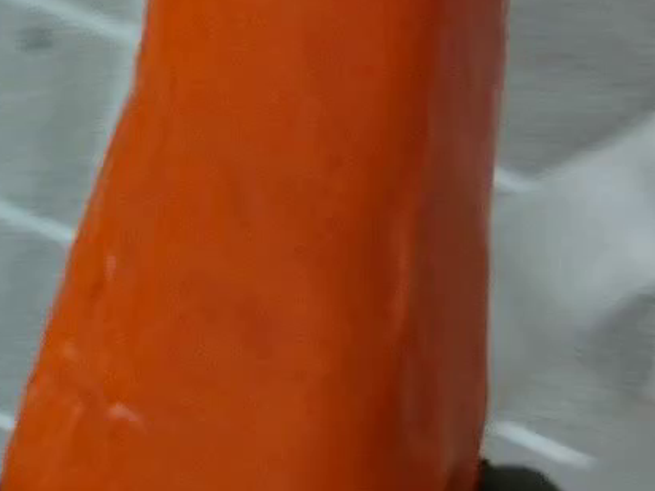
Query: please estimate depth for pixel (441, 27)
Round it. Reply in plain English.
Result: Roughly 4 inches.
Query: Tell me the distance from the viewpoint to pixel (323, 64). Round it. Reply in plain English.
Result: Close to 4 inches.
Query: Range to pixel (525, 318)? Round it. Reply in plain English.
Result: 10 inches or so.
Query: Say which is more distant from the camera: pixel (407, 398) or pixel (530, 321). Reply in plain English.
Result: Pixel (530, 321) is the more distant one.
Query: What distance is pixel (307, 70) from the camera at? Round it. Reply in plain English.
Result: 4 inches from the camera.
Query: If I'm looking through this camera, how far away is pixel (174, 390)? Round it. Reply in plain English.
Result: I'd estimate 3 inches.
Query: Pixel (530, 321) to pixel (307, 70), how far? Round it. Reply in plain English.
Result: I'd say 7 inches.
